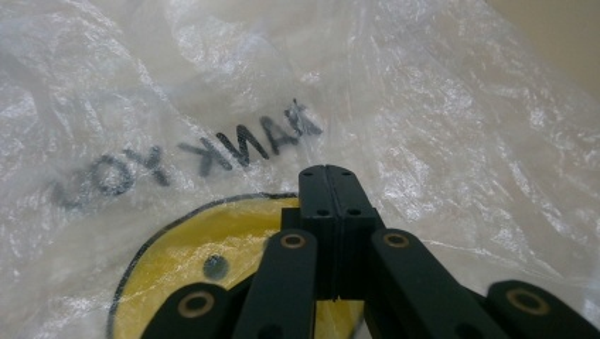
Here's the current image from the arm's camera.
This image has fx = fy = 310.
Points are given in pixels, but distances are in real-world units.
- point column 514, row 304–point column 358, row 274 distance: 0.035 m
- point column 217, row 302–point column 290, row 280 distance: 0.014 m
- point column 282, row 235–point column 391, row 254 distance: 0.025 m
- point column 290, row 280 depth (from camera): 0.058 m
